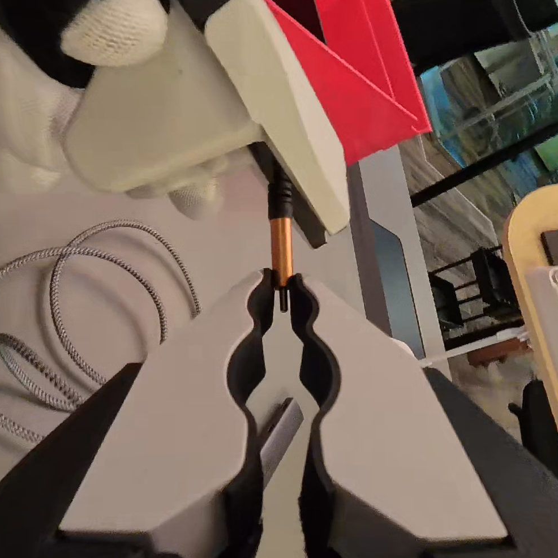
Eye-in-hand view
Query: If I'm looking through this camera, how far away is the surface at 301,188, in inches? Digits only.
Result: 4.6
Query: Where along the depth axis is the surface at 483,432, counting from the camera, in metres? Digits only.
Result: 0.077
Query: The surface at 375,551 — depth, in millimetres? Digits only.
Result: 64
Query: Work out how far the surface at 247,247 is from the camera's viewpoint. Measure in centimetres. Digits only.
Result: 35.9
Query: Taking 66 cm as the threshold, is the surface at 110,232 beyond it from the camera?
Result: no
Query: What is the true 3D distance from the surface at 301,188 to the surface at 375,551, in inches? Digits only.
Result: 3.2
